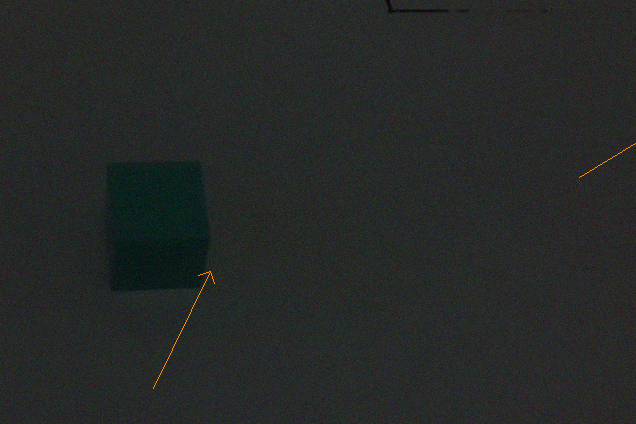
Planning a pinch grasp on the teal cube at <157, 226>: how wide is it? 0.046 m
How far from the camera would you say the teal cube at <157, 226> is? 0.336 m
